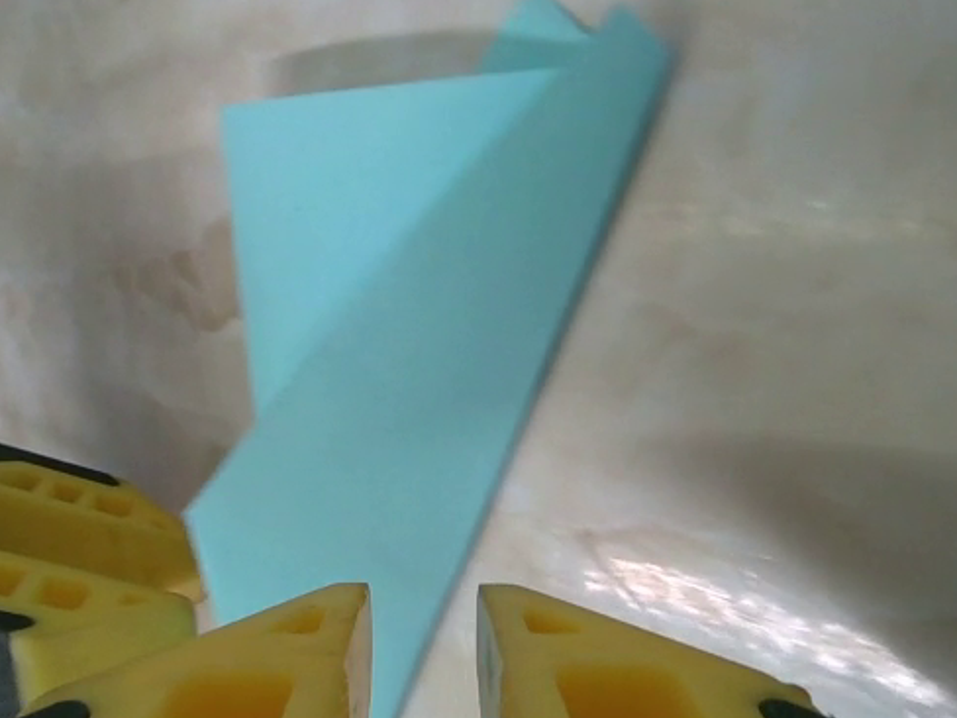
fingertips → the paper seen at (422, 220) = 0.064 meters
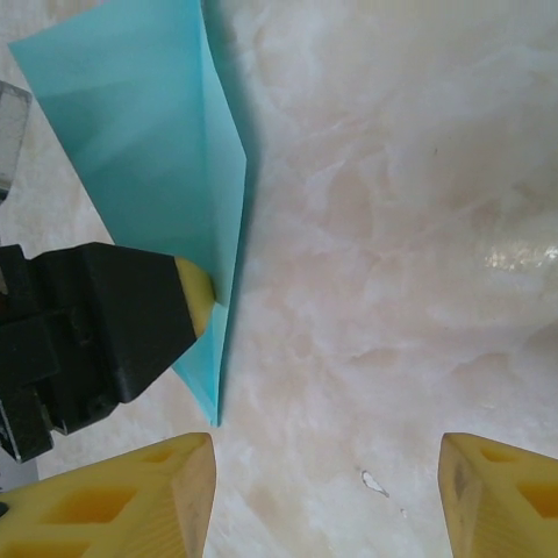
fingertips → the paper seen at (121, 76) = 0.189 meters
